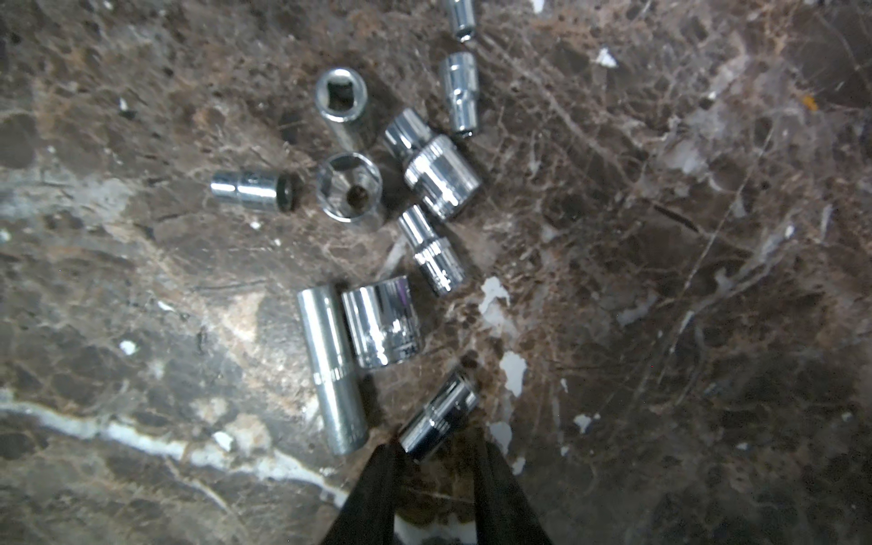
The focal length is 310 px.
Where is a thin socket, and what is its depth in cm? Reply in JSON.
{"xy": [331, 356], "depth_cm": 8.5}
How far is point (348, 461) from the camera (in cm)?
9.6
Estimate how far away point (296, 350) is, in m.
0.095
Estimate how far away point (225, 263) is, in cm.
9.4
